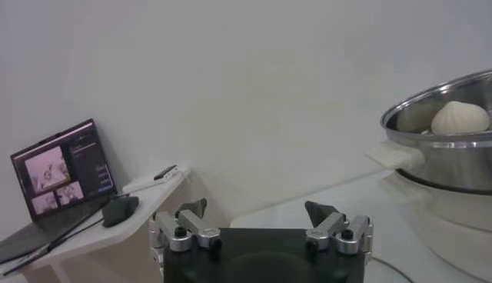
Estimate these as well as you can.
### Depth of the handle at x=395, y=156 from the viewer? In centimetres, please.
34.1 centimeters

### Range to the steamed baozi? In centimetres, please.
40.8 centimeters

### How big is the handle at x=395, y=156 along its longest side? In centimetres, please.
6.8 centimeters

